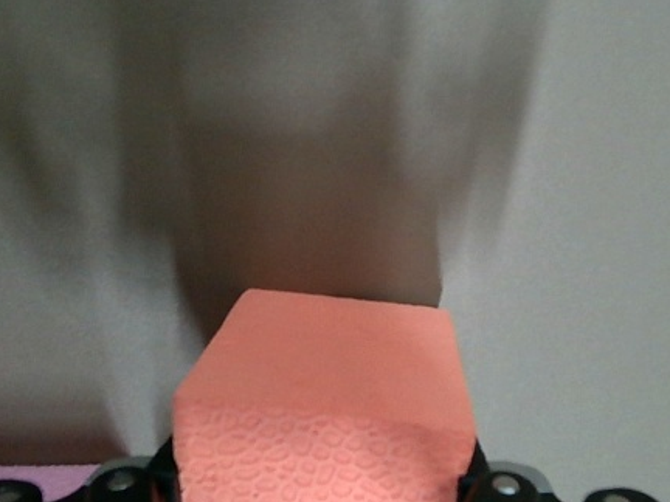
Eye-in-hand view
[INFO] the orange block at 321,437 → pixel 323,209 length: 6.3 centimetres
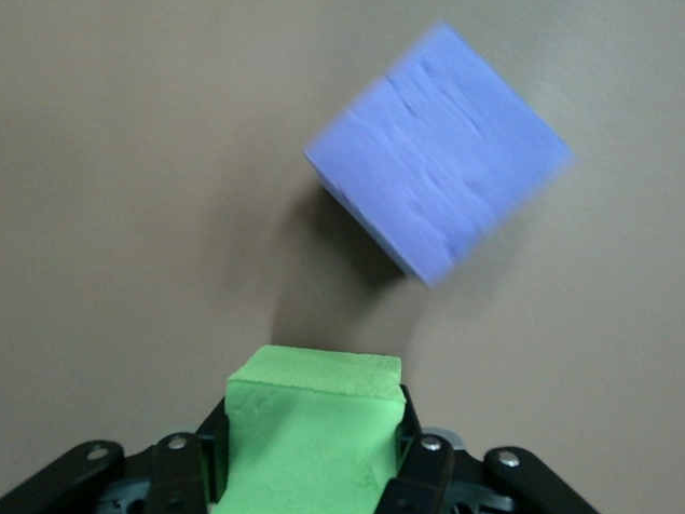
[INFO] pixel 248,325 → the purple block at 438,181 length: 11.3 centimetres
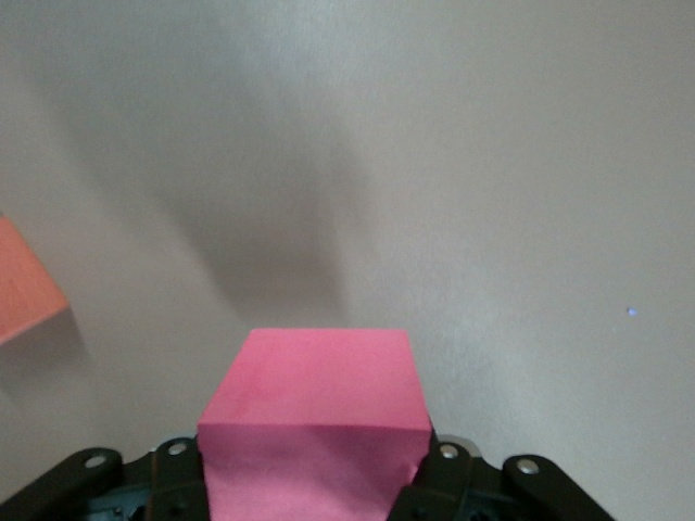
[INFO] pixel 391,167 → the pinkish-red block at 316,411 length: 15.2 centimetres
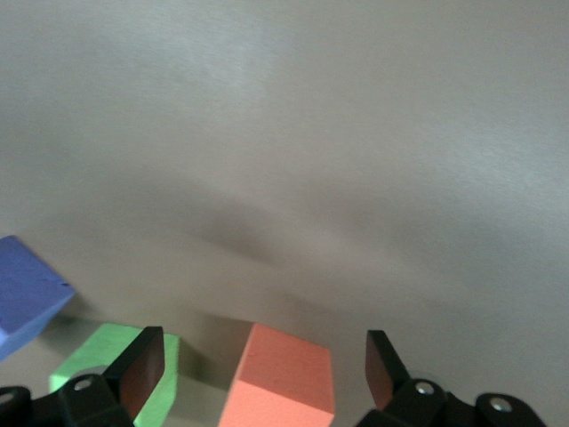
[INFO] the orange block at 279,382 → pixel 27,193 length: 21.7 centimetres
